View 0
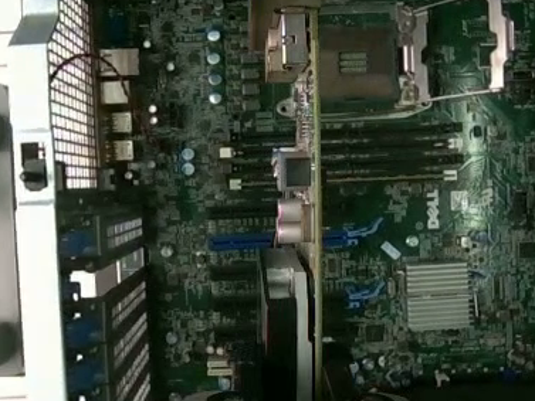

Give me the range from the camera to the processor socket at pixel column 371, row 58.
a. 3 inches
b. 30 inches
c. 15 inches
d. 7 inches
c. 15 inches

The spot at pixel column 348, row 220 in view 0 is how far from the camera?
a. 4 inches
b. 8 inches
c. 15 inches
c. 15 inches

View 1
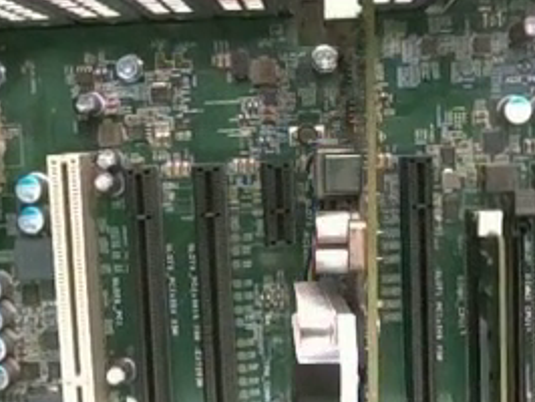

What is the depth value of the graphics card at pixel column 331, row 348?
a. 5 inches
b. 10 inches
a. 5 inches

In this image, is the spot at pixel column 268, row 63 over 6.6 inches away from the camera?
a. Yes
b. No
a. Yes

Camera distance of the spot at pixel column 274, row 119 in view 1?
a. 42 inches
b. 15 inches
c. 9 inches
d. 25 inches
c. 9 inches

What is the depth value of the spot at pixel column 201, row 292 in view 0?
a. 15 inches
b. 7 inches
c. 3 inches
a. 15 inches

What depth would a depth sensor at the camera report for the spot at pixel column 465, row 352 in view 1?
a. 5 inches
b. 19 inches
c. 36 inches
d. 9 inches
d. 9 inches

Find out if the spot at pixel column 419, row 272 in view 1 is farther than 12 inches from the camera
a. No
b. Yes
a. No

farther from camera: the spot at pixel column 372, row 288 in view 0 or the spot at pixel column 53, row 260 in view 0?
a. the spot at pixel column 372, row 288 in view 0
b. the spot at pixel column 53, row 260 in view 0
a. the spot at pixel column 372, row 288 in view 0

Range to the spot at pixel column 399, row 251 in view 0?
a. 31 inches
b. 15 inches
b. 15 inches

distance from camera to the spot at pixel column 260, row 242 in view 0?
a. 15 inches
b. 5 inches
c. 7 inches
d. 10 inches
a. 15 inches

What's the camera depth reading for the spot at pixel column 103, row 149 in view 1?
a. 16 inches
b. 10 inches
b. 10 inches

